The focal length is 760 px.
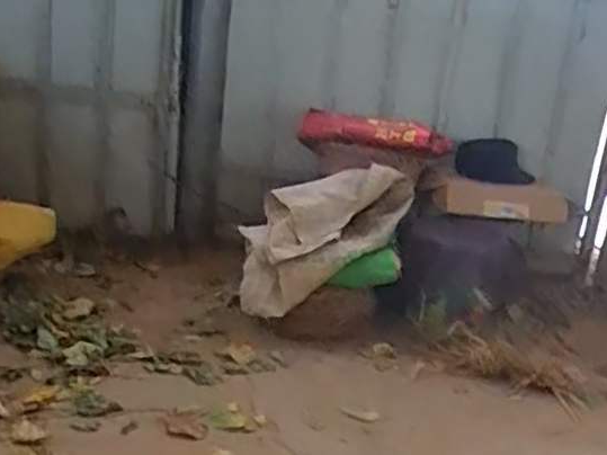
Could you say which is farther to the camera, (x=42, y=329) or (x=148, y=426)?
(x=42, y=329)

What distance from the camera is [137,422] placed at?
148.0cm

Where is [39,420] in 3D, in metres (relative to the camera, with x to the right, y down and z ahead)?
(-0.515, 0.378, 1.487)

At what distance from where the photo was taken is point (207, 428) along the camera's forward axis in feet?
4.737

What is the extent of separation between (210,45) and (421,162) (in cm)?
65.7

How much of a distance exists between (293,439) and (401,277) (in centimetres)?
58.4

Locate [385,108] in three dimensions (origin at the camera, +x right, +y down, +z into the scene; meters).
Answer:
(0.248, -0.358, 2.279)

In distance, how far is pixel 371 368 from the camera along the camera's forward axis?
1.787 m

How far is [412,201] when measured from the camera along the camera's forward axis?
1935mm

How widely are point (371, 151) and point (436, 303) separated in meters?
0.444

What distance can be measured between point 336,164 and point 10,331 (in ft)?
3.069

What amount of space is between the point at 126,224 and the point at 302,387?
1.287 metres

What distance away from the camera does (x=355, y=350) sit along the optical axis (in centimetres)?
179.8

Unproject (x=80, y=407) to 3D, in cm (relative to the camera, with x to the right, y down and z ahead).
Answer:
(-45.4, 36.5, 154.6)

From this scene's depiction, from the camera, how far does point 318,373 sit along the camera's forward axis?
1.771 meters

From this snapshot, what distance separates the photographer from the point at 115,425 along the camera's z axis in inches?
58.23

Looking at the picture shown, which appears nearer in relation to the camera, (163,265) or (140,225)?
(163,265)

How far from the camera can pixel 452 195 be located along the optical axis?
2.073m

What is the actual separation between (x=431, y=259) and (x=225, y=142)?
0.861 meters

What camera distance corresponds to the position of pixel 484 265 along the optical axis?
185.4 centimetres

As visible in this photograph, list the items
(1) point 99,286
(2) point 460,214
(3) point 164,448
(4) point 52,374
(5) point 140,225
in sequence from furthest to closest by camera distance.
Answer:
(5) point 140,225, (1) point 99,286, (2) point 460,214, (4) point 52,374, (3) point 164,448

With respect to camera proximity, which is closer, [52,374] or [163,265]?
[52,374]

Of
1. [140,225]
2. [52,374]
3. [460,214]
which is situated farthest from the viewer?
[140,225]
